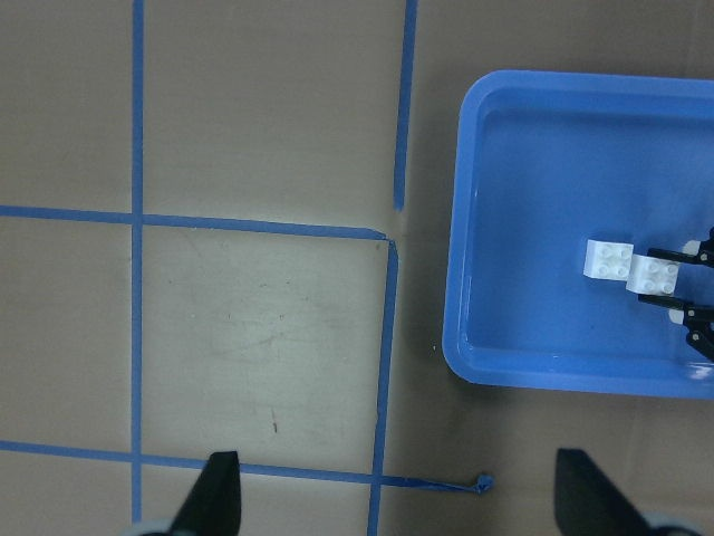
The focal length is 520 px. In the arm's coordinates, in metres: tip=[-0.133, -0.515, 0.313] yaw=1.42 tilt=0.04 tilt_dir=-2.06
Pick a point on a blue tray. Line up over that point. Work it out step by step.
Blue tray: pixel (571, 159)
Going straight down, the gripper lands at: (390, 297)
Gap right in the picture ~ 0.160 m
Gap up in the picture ~ 0.122 m
Picture right, in the arm's axes = (cos(yaw), sin(yaw)) = (cos(1.42), sin(1.42)) = (0.150, 0.989)
Picture up, in the arm's axes = (-sin(yaw), cos(yaw)) = (-0.989, 0.150)
Move = gap right * picture right + gap up * picture up = 0.160 * (0.150, 0.989) + 0.122 * (-0.989, 0.150) = (-0.097, 0.177) m
Goal = tip + move = (-0.133, -0.515) + (-0.097, 0.177) = (-0.230, -0.338) m
Distance to move = sqrt((-0.097)**2 + 0.177**2) = 0.202 m
Lined up already (within 0.02 m)? 0.202 >= 0.02, so no
